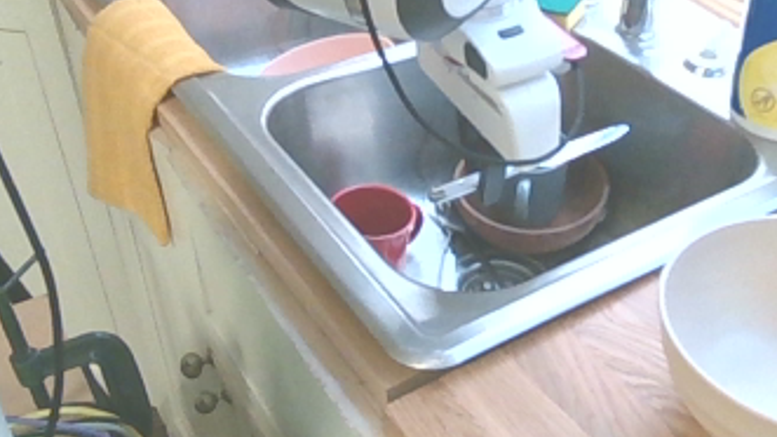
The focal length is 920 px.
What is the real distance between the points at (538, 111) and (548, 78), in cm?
2.7
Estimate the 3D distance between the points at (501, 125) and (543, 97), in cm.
4.8
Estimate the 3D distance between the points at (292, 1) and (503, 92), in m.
0.171
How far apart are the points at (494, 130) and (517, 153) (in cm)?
4.3
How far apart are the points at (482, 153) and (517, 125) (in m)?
0.118
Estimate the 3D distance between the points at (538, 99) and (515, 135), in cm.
3.3
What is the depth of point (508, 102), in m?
0.704
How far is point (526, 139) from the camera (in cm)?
72.0
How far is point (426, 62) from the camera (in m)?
0.859
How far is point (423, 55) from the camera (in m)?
0.858
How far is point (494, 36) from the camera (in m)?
0.708
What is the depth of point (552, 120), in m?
0.723
